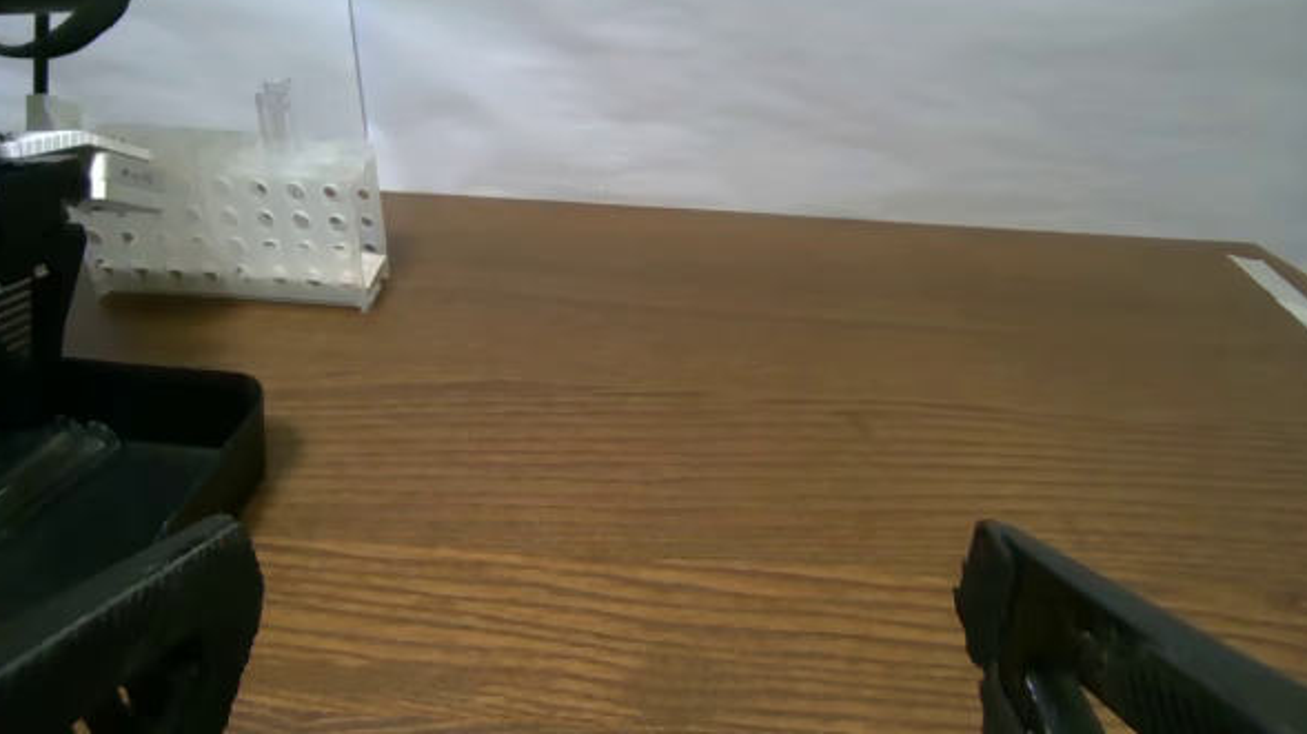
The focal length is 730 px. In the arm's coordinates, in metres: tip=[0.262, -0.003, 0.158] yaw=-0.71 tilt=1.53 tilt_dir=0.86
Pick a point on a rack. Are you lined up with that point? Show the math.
Rack: at (236, 227)
Spot straight below the gripper: below the image
Error right in the image ≈ -0.229 m
Error up in the image ≈ 0.342 m
Image right, in the arm's axes = (cos(yaw), sin(yaw)) = (cos(-0.71), sin(-0.71)) = (0.758, -0.652)
Image up, in the arm's axes = (-sin(yaw), cos(yaw)) = (0.652, 0.758)
Move = error right × image right + error up × image up = -0.229 × (0.758, -0.652) + 0.342 × (0.652, 0.758) = (0.049, 0.409) m
Target = tip + move = (0.262, -0.003) + (0.049, 0.409) = (0.311, 0.406) m
Length of the move = √(0.049² + 0.409²) = 0.412 m
Lined up (within 0.02 m)? 0.412 ≥ 0.02, so no
